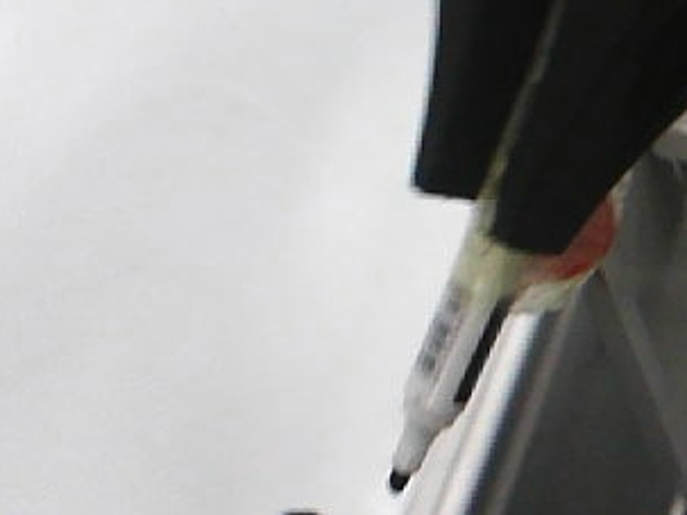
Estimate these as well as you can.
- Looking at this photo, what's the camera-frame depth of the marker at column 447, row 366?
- Approx. 23.9 centimetres
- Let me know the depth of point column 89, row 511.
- Approx. 34.8 centimetres
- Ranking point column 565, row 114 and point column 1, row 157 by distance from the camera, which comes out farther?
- Point column 1, row 157
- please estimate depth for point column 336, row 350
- Approx. 38.8 centimetres
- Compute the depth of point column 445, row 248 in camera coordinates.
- Approx. 41.5 centimetres
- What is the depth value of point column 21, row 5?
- Approx. 40.5 centimetres
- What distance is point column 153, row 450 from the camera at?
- Approx. 36.0 centimetres
